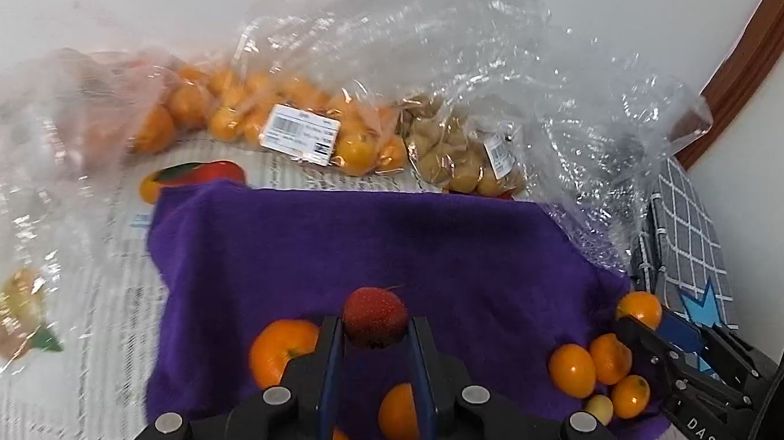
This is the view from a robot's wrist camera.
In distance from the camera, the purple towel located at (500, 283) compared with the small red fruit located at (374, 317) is farther.
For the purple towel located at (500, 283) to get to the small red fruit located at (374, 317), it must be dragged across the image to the left.
